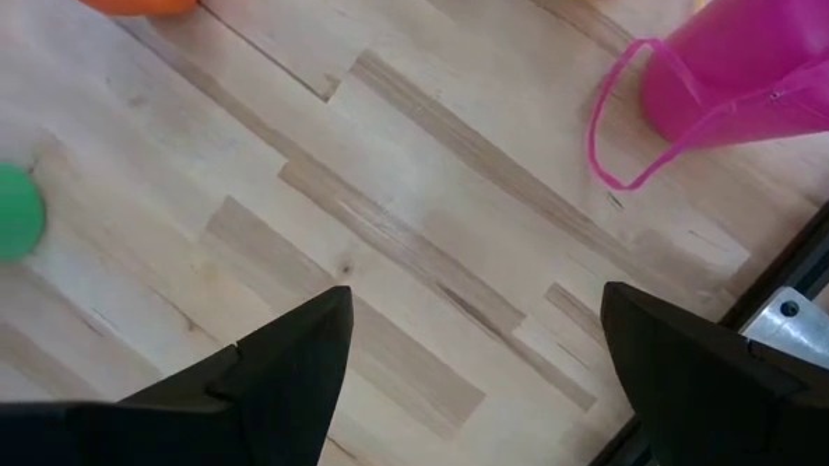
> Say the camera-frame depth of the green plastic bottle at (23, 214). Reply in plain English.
Estimated at 29.6cm.
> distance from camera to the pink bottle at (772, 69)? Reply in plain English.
Roughly 15.1cm.
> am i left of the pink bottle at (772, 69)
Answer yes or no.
yes
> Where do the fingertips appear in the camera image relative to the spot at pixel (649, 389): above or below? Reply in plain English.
In the camera image, the fingertips are above the spot at pixel (649, 389).
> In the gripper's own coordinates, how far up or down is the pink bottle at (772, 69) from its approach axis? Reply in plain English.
Move the gripper 5.4cm up.
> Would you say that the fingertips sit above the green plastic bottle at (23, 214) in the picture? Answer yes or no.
No.
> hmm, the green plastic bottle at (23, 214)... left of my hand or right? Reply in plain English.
Left, no doubt.
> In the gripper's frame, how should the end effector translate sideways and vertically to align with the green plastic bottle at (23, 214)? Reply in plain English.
Move the gripper 28.9cm left and 3.7cm down.
